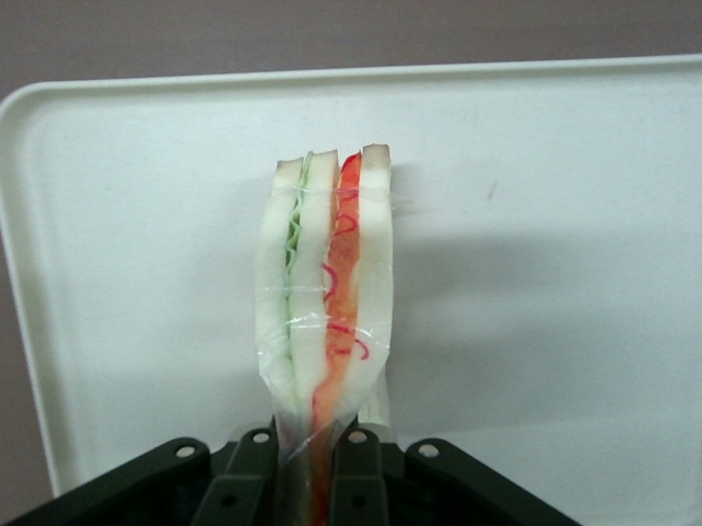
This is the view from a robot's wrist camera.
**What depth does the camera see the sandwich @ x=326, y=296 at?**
12.4 centimeters

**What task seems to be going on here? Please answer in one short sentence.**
The robot seems to be picking up a wrapped sandwich from a white tray or placing it there.

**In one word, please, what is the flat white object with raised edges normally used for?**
Carrying

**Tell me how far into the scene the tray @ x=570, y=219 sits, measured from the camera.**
21.6 centimeters

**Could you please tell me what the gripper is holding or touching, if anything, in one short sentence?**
The gripper appears to be holding a sandwich in clear plastic wrapping.

